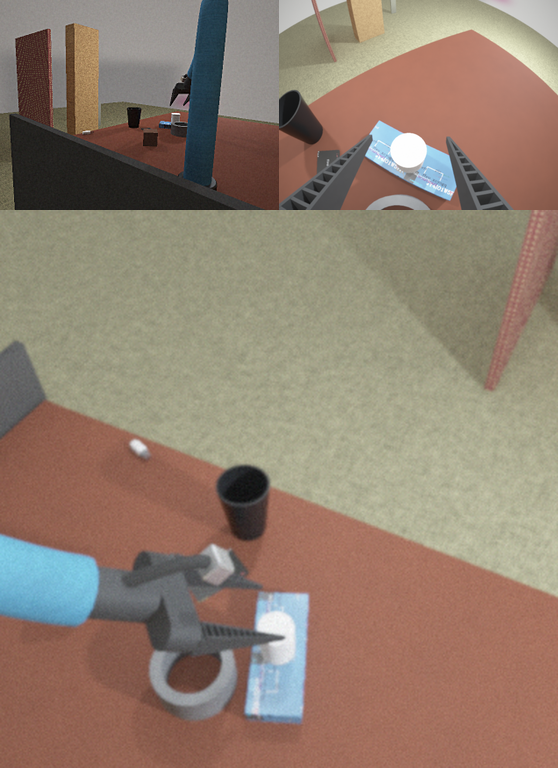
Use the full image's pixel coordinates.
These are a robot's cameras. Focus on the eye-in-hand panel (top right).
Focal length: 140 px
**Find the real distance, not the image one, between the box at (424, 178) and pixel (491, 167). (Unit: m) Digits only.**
0.133

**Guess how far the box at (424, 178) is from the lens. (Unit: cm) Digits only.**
19.9

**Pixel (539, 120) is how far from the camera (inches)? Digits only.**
11.4

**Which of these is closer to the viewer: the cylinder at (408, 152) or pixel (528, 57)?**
cylinder at (408, 152)

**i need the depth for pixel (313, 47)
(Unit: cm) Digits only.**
155.3

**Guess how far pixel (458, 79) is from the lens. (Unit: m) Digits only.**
0.352

